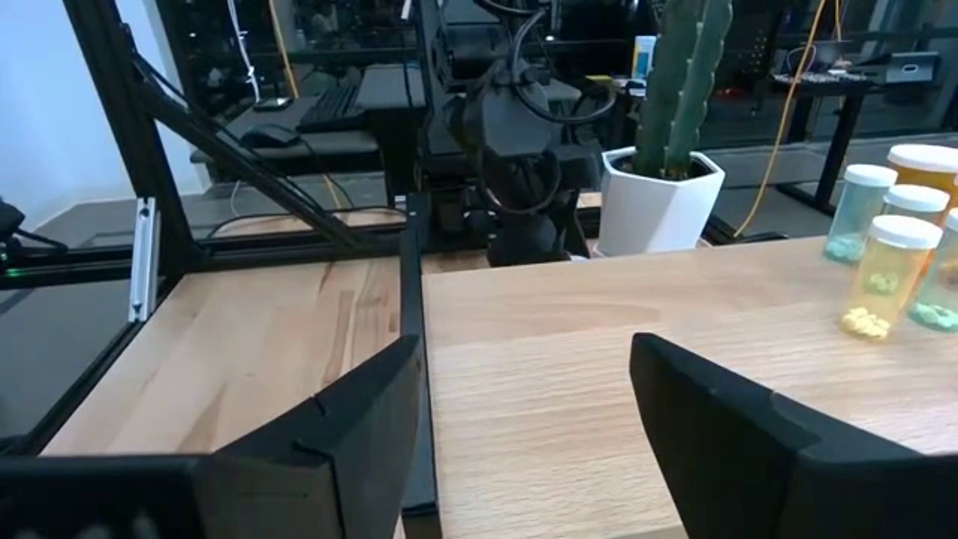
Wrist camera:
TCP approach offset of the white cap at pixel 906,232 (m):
0.121
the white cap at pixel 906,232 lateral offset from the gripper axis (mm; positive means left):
-184
